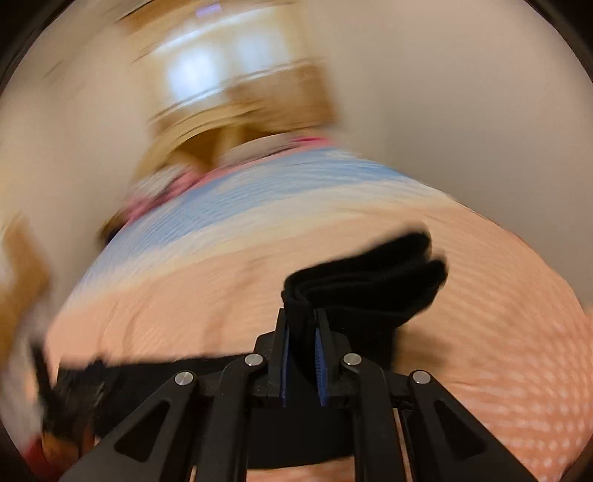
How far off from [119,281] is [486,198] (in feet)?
5.61

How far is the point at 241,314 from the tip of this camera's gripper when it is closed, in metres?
0.20

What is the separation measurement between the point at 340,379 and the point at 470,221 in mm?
440

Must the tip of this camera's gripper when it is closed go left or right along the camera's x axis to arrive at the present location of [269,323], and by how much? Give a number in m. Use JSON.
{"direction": "left", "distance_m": 0.039}

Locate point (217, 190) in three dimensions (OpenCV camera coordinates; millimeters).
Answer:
(-399, -322, 1042)

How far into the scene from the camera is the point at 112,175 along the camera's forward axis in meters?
1.52

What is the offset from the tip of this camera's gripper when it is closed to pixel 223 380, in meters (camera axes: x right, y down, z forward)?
(-0.026, 0.004, -0.065)

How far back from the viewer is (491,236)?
0.992 feet

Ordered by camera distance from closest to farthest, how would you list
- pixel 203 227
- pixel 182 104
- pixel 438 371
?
pixel 438 371 → pixel 203 227 → pixel 182 104

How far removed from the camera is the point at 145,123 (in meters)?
1.39

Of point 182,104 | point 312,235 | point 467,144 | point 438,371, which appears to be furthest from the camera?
point 182,104

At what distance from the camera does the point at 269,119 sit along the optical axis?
1.56 m

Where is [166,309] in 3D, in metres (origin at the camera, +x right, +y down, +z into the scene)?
(-0.242, 0.097, 0.362)

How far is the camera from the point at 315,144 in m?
1.40

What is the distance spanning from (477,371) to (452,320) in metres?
0.07

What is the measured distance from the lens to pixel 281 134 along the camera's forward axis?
1.54m

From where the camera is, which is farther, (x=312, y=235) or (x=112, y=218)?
(x=112, y=218)

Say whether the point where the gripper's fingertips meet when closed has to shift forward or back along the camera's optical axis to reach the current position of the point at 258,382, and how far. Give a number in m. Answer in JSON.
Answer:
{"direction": "back", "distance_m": 0.061}

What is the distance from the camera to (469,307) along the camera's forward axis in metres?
0.22

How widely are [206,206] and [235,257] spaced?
519 millimetres

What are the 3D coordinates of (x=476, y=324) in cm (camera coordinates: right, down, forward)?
(20.2, 7.8, 19.6)

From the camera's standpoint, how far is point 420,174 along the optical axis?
1.44m

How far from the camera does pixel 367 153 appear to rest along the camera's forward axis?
6.035 feet

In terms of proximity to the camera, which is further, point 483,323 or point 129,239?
point 129,239

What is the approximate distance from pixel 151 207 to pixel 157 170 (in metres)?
0.55

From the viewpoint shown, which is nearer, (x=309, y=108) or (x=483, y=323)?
(x=483, y=323)

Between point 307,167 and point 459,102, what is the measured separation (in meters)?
0.95
